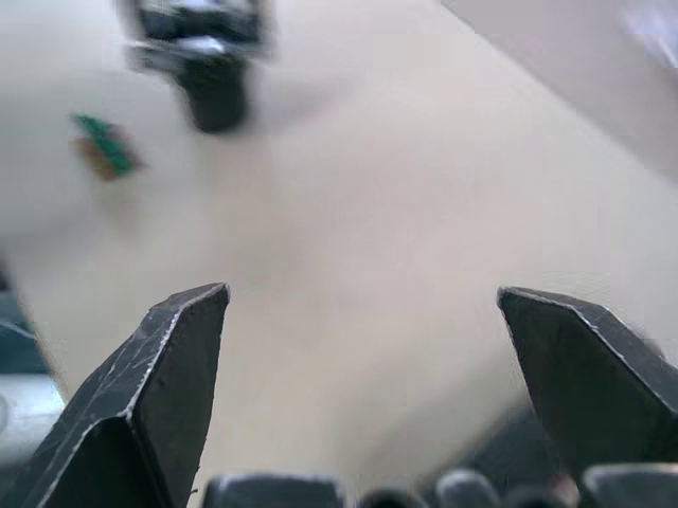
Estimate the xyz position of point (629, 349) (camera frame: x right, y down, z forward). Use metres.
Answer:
(0.047, 0.015, 0.066)

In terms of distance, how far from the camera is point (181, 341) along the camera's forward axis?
0.07m

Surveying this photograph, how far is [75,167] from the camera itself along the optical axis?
0.802 ft

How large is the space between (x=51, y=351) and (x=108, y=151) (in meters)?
0.12

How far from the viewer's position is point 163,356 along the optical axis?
0.216ft

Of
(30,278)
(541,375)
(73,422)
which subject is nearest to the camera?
(73,422)

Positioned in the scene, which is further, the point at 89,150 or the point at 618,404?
the point at 89,150

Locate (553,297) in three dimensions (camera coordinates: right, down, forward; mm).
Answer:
(44, 9, 84)

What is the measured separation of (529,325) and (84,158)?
0.26 meters

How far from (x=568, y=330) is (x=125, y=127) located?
0.887ft

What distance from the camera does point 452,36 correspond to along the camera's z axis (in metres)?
0.32

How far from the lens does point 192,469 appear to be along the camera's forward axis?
68mm

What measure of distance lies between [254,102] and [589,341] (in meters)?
0.25

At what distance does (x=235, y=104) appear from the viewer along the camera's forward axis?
0.25 metres

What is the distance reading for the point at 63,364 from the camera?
198mm

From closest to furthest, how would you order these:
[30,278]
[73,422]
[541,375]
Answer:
1. [73,422]
2. [541,375]
3. [30,278]

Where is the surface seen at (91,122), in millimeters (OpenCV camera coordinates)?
(-147, -79, 248)

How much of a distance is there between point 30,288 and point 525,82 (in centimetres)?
33.4

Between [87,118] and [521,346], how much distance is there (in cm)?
26.7

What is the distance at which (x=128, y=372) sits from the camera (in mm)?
63

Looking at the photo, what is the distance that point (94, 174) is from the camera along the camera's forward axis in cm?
24.3
